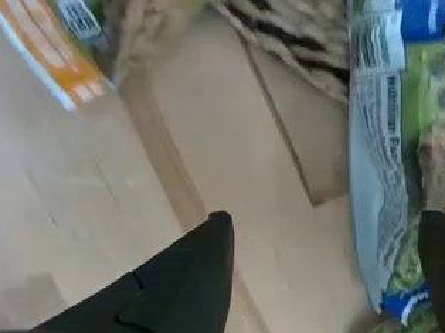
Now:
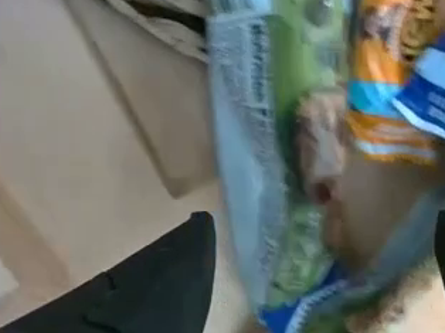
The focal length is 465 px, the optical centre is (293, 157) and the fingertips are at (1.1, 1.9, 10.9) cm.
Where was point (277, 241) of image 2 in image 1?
[397, 240]
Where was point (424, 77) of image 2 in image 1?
out of view
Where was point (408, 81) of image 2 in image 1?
out of view
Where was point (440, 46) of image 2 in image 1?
out of view
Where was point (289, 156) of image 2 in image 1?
[414, 174]
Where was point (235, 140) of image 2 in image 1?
[364, 163]
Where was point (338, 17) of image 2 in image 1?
out of view
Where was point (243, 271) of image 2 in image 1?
[362, 267]
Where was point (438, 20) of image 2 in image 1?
out of view
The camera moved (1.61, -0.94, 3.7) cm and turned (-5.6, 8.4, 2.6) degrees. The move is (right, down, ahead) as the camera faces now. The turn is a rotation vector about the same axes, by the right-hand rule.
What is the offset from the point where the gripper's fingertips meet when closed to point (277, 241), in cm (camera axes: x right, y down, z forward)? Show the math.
In image 1: (397, 240)
Lens distortion: small
Without the rotation = (397, 240) rotated by (5.6, -8.4, -2.6) degrees = (329, 189)
Parallax in x = 329 - 277 = 52 px
Pixels from centre = 329 - 293 = 36 px
Depth = (focal length * move right - pixels from centre * move ahead) / parallax = (465 * 1.61 - 36 * 3.7) / 52 = (748.65 - 133.2) / 52 = 615.45 / 52 = 11.8 cm
Right of the camera = (x - centre x) * depth / focal length = (277 - 293) * 11.8 / 465 = -0.4 cm
Down from the camera = (y - centre y) * depth / focal length = (241 - 157) * 11.8 / 465 = 2.1 cm
Offset = (right, down, depth) - fingertips = (-0.4, 2.1, 11.8) - (1.1, 1.9, 10.9) = (-1.5, 0.2, 0.9) cm
Is that point where the fingertips would close? maybe
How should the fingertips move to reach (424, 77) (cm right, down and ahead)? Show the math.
In image 1: out of view, so can't triangulate
Depth by eye ~ 12.0 cm
Right of the camera = (x - centre x) * depth / focal length = (424 - 293) * 12.0 / 465 = 3.4 cm
Down from the camera = (y - centre y) * depth / focal length = (77 - 157) * 12.0 / 465 = -2.1 cm
Offset = (right, down, depth) - fingertips = (3.4, -2.1, 12.0) - (1.1, 1.9, 10.9) = (2.3, -4.0, 1.1) cm
Is that point where the fingertips would close? no
